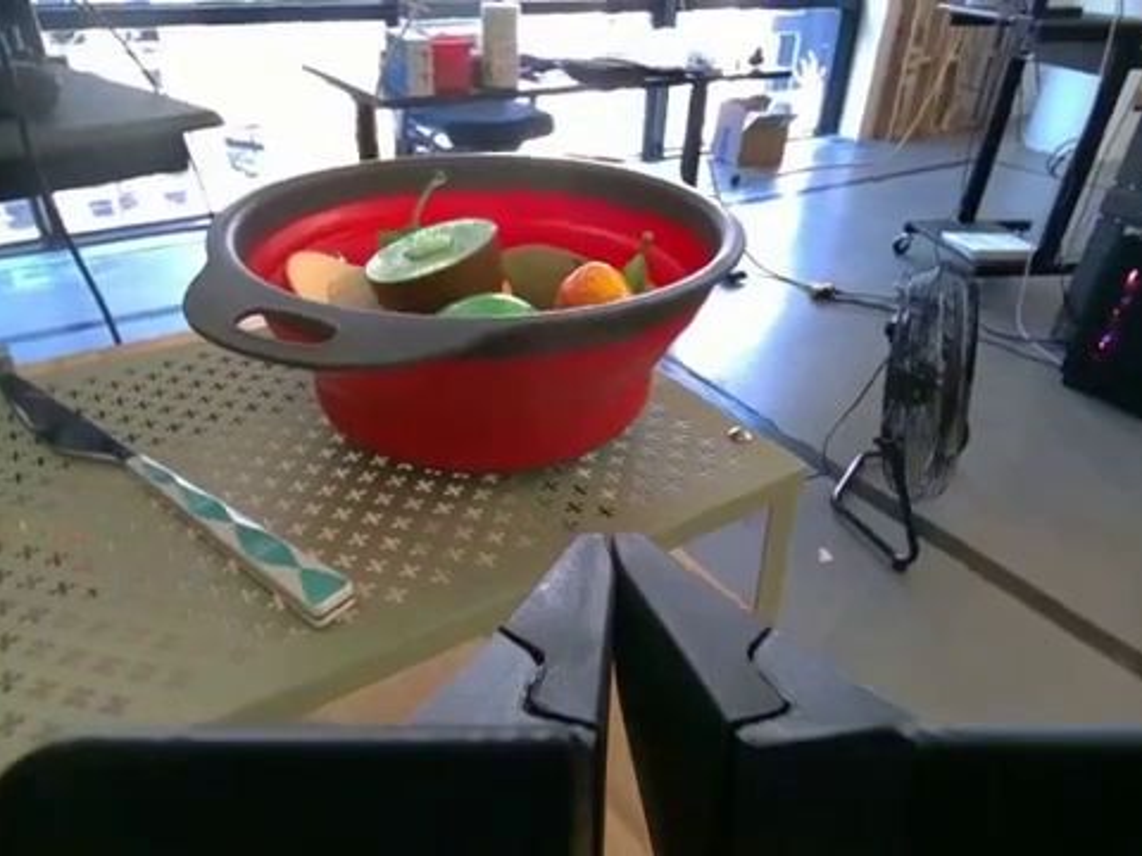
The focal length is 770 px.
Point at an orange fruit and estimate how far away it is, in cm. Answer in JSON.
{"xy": [595, 286], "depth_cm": 25.0}
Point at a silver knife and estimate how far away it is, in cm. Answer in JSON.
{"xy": [317, 590], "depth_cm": 22.9}
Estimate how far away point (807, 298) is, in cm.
293.5
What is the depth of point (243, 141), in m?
3.300
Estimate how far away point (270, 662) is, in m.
0.210
